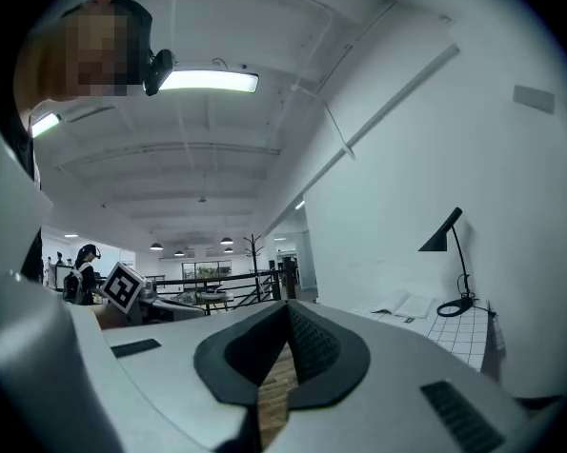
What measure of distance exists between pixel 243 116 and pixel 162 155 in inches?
79.30

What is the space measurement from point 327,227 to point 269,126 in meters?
2.049

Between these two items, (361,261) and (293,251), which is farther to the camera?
(293,251)

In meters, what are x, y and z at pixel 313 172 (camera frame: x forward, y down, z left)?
(1.762, -0.694, -0.376)

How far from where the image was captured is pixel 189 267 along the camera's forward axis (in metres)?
4.972

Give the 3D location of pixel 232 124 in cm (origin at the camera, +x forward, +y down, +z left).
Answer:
(208.4, -174.2, 88.1)

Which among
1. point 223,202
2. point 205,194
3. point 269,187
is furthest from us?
point 223,202

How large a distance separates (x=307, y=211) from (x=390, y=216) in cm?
124.0

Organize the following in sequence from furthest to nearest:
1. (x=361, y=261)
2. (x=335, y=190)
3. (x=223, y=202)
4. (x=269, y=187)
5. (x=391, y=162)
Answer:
(x=223, y=202), (x=269, y=187), (x=335, y=190), (x=361, y=261), (x=391, y=162)

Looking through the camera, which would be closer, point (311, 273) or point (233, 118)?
point (233, 118)

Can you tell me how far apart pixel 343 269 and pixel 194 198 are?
4682mm

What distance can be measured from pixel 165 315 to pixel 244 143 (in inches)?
118.12

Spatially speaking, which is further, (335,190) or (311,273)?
(311,273)

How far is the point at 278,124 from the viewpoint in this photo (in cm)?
205.3

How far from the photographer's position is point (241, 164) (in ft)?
10.779

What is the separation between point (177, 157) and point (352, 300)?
398.1 centimetres

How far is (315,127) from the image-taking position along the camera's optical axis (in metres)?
1.645

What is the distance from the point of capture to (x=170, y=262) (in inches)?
190.07

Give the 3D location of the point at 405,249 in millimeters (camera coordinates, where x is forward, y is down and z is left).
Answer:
(795, 157, -834)

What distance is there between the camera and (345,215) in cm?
135.3

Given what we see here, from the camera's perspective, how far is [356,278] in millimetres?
1205

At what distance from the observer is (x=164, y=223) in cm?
491.6

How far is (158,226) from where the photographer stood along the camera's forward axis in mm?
5022
